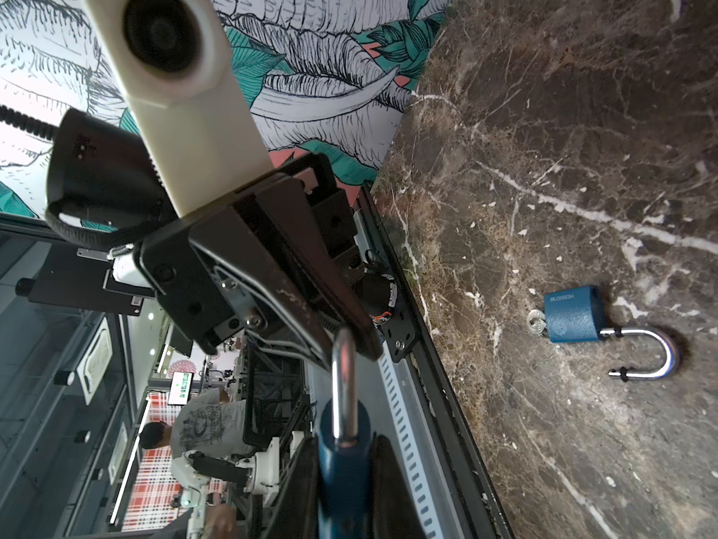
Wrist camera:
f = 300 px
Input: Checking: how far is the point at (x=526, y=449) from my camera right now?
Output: Its depth is about 259 mm.
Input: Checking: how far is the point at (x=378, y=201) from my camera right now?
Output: Its depth is about 623 mm.
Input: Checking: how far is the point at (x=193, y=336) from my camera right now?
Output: Its depth is about 142 mm.
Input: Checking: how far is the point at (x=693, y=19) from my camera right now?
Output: Its depth is about 215 mm.
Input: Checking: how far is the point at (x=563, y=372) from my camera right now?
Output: Its depth is about 244 mm.
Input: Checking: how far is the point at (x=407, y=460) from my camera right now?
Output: Its depth is about 392 mm.
